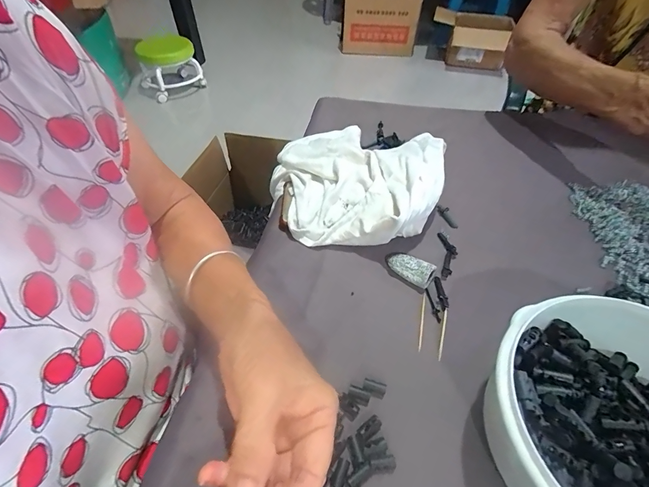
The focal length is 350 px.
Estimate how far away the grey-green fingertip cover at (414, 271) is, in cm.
35.5
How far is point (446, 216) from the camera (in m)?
0.41
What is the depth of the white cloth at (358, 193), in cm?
43.4
